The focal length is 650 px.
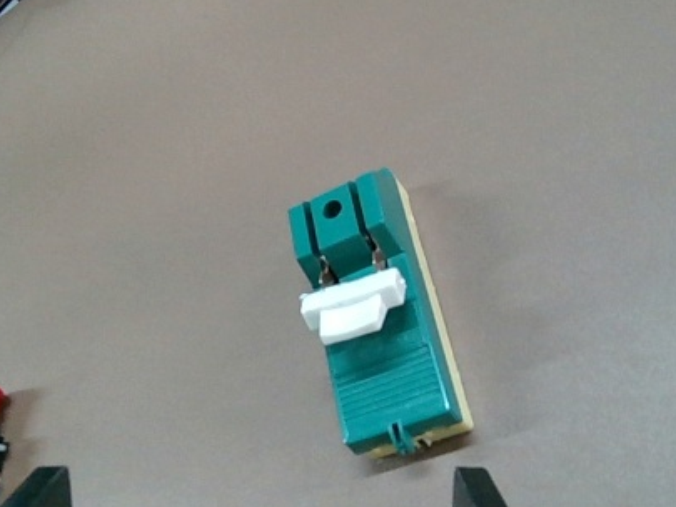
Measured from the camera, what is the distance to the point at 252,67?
417 mm

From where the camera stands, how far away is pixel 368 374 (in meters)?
0.247

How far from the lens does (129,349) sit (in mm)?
353

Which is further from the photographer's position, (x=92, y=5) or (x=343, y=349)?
(x=92, y=5)

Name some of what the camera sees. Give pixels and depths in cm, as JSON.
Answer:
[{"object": "switch", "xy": [374, 324], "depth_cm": 22.8}]

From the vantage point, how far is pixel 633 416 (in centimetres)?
22.7

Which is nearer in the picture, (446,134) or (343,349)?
(343,349)

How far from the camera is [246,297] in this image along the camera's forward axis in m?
0.332

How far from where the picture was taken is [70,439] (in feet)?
1.125

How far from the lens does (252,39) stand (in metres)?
0.431

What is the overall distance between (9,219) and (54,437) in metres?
0.196

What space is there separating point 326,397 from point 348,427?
4.5 centimetres

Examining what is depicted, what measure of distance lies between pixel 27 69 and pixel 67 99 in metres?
0.091

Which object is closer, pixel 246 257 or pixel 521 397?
pixel 521 397

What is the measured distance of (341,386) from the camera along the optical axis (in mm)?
250

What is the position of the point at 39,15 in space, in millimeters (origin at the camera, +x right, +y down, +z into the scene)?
(-282, -224, 603)

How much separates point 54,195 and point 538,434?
368 millimetres

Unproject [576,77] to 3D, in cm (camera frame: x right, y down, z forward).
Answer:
(10.9, -8.1, 30.1)
